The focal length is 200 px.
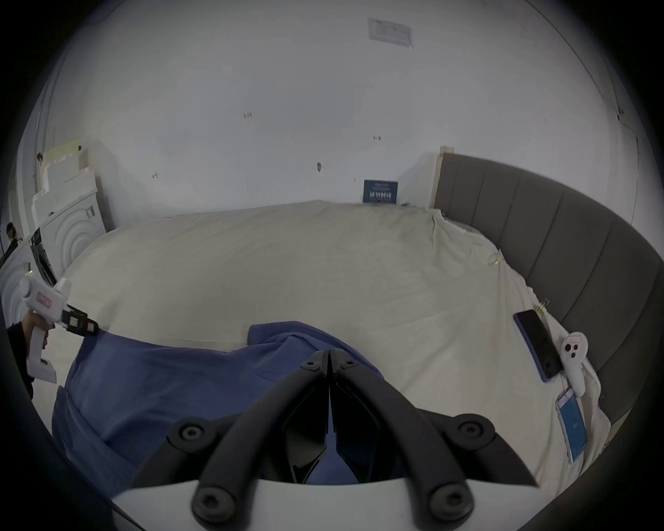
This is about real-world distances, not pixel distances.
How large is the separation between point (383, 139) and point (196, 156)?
3.085 ft

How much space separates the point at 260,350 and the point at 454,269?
1.450 ft

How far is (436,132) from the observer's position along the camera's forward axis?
0.756 m

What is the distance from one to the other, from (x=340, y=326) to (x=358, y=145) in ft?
2.749

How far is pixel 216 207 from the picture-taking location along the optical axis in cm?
91.2

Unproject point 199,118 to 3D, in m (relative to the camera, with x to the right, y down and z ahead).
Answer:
(-0.665, -0.741, 0.644)

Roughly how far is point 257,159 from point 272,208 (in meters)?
0.272

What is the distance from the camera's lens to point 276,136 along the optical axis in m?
0.759

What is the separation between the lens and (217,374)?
0.688ft

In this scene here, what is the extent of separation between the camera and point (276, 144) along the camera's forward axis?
2.553 feet

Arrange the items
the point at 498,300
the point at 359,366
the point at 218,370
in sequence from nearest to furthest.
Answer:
the point at 359,366
the point at 218,370
the point at 498,300

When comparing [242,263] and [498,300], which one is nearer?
[498,300]

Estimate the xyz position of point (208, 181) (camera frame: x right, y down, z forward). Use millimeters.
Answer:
(-648, -443, 834)

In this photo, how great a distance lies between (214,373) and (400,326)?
0.943 ft

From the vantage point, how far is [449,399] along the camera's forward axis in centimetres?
18.9

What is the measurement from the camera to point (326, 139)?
30.94 inches

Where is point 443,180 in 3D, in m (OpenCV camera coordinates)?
(0.510, -0.394, 0.755)

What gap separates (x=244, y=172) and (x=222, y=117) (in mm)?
319

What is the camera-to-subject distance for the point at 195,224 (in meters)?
0.683

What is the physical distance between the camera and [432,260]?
45.1cm

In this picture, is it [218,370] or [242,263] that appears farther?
[242,263]

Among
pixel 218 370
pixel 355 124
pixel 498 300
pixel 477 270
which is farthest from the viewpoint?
pixel 355 124

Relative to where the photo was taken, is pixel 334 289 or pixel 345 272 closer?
pixel 334 289
